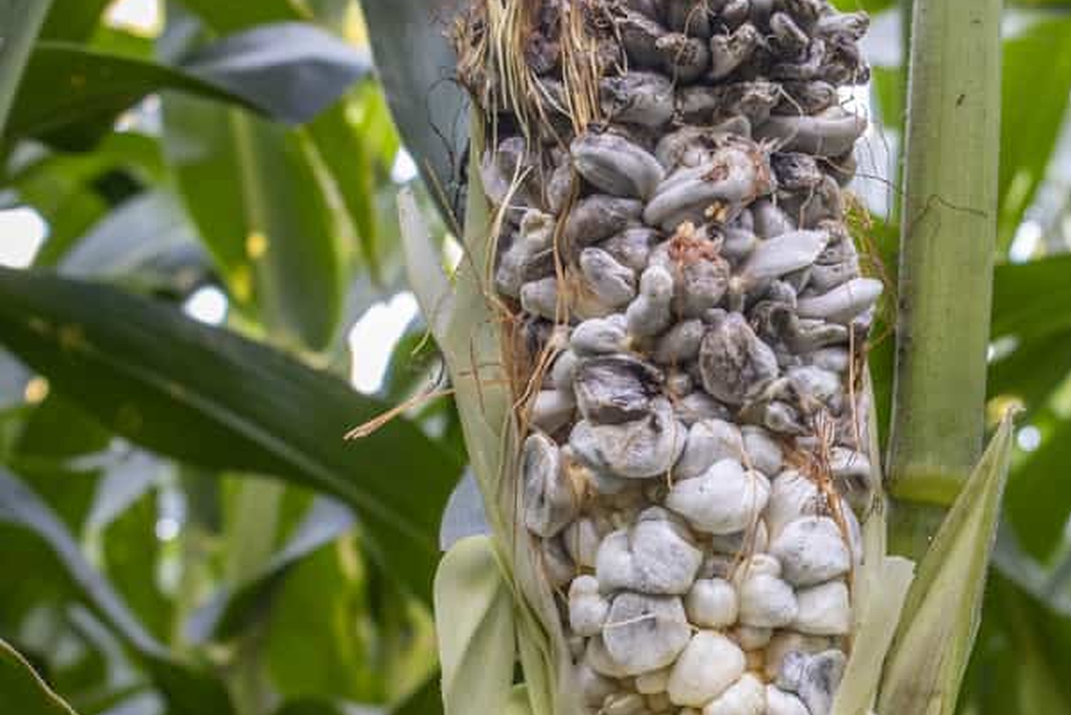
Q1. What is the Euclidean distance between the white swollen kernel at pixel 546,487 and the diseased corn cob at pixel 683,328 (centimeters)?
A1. 3.8 cm

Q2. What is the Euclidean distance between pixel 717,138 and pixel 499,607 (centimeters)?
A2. 9.5 cm

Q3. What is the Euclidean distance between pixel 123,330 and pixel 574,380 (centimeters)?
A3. 29.0 cm

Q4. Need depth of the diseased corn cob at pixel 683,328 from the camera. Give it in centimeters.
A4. 47.1 cm

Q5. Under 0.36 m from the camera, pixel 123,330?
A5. no

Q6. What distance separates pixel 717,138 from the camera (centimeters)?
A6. 48.2 cm

